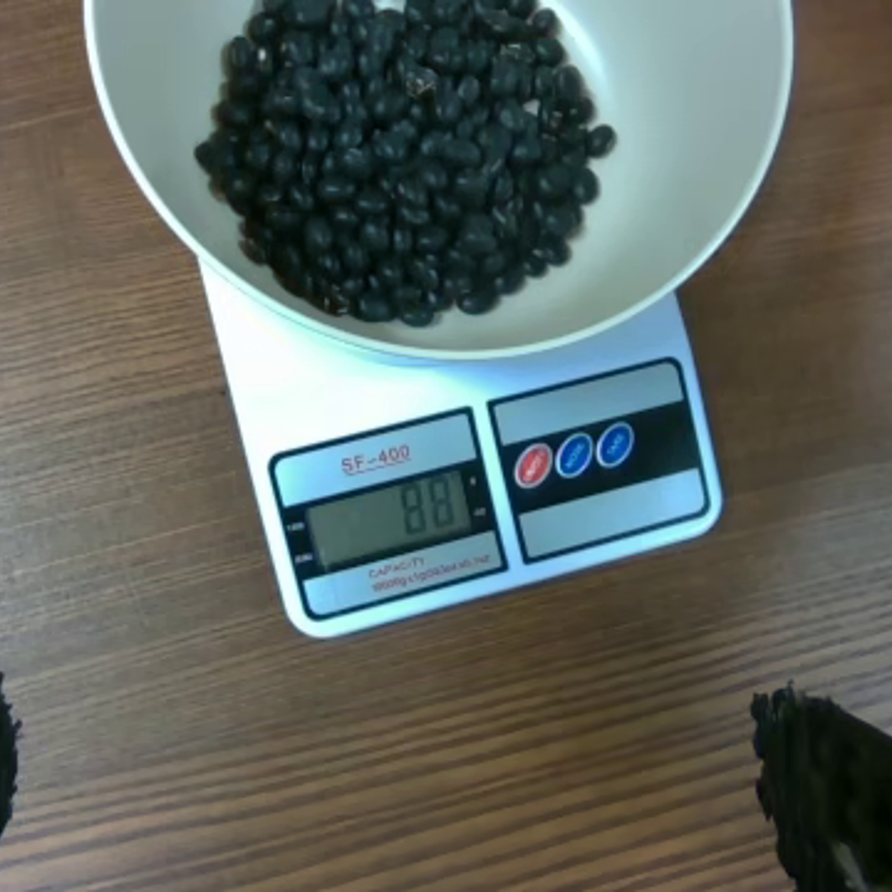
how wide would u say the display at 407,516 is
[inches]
About 0.8 inches.
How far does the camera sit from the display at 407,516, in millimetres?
262 millimetres.
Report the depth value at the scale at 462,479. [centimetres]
It's roughly 26.3 centimetres from the lens.
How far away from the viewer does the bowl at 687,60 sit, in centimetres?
22.7 centimetres from the camera.
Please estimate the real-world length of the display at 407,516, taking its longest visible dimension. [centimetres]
It comes to about 5.1 centimetres.
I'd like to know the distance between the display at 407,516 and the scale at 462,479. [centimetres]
2.1 centimetres
